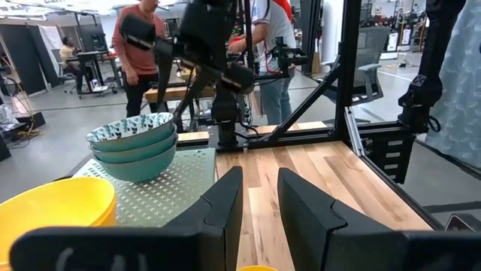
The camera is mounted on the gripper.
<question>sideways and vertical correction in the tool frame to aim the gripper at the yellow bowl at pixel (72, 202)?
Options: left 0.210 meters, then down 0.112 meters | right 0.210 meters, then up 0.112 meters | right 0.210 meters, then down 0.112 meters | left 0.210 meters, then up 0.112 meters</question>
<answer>left 0.210 meters, then down 0.112 meters</answer>
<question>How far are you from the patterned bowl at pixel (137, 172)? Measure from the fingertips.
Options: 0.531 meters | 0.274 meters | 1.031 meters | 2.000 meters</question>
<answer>0.274 meters</answer>
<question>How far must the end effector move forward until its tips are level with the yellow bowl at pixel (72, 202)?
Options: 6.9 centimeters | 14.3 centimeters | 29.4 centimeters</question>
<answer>14.3 centimeters</answer>
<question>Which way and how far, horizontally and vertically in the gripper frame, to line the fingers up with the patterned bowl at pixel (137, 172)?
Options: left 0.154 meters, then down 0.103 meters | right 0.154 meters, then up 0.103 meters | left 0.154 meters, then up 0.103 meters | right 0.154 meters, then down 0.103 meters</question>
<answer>left 0.154 meters, then down 0.103 meters</answer>
